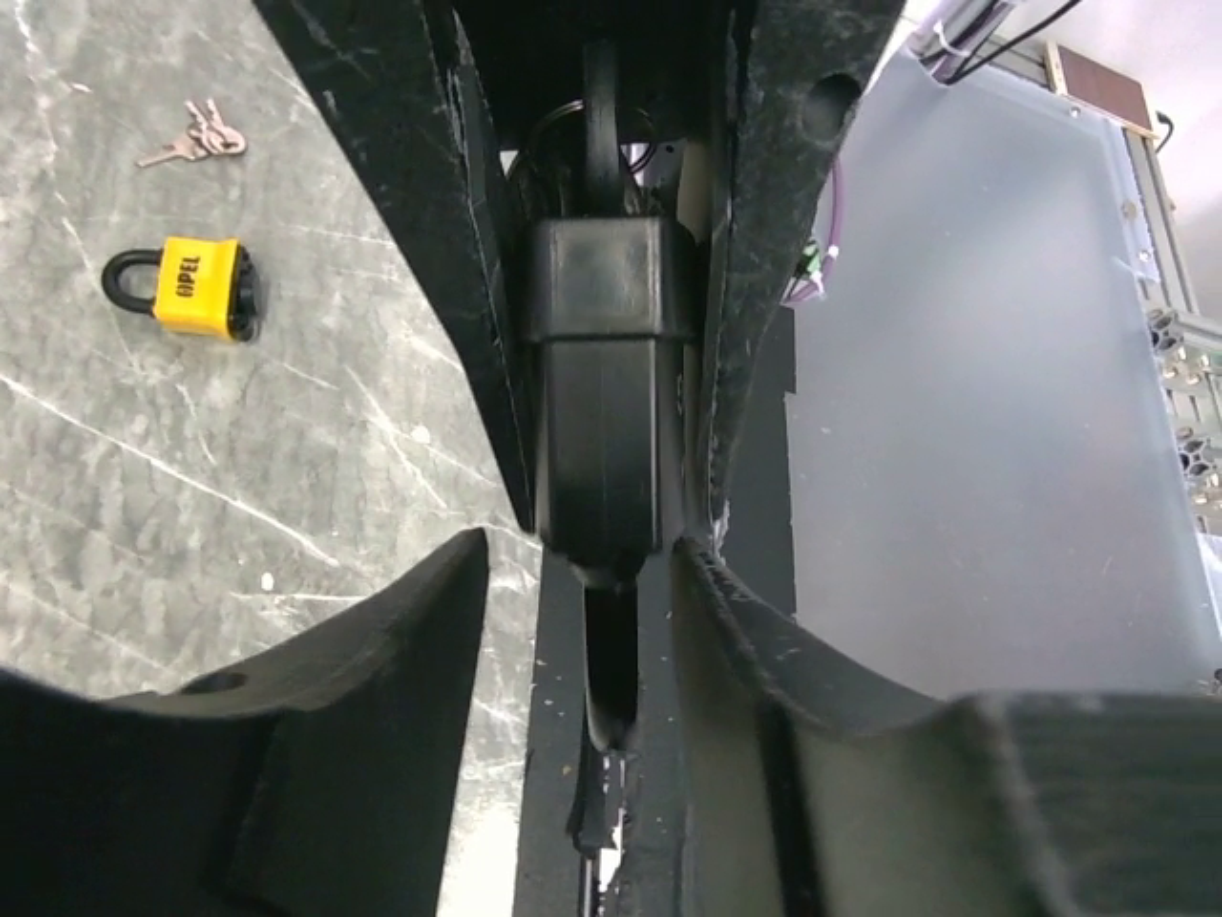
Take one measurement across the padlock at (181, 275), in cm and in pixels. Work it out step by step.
Actual size ≈ 4.6 cm
Edge pixels: (179, 331), (183, 237)
Apparent size = √((183 - 179)² + (331 - 237)²) = 94 px
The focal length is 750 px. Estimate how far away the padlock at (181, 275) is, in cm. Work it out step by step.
Depth = focal length · actual size / apparent size = 750 · 4.6 / 94 = 36.7 cm
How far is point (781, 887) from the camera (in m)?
0.070
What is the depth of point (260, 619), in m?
0.348
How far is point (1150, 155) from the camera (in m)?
0.767
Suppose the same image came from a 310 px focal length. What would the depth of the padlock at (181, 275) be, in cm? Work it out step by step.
Depth = focal length · actual size / apparent size = 310 · 4.6 / 94 = 15.2 cm
